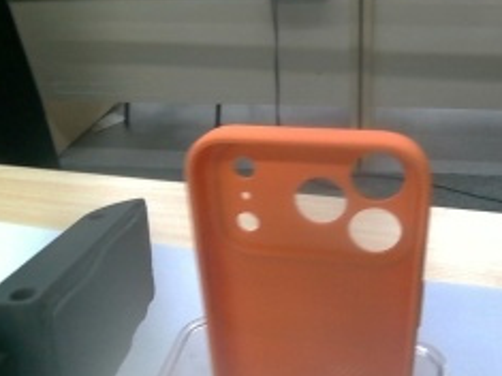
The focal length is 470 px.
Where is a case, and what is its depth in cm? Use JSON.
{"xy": [310, 289], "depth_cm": 16.2}
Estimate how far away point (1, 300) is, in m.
0.061
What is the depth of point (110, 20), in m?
1.395
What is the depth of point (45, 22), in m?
1.440
